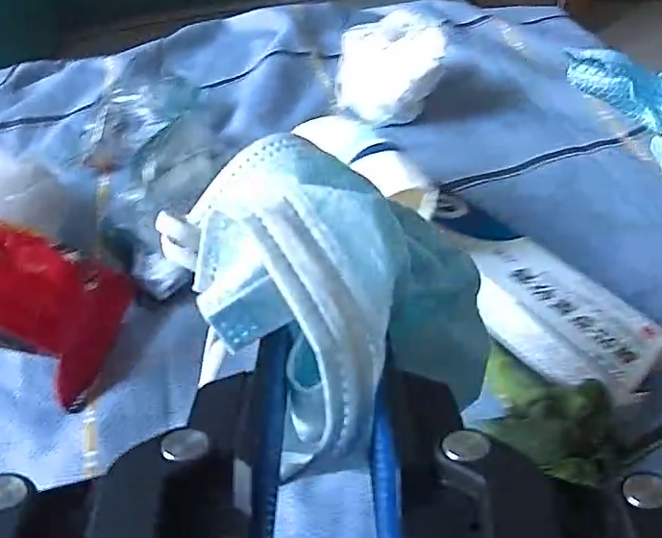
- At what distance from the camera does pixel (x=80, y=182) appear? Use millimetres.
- 333 millimeters
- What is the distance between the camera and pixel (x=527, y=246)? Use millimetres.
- 235 millimeters
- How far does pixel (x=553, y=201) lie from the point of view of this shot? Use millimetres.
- 292 millimeters
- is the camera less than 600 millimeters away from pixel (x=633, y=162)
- yes
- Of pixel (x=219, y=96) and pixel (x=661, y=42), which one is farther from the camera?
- pixel (x=661, y=42)
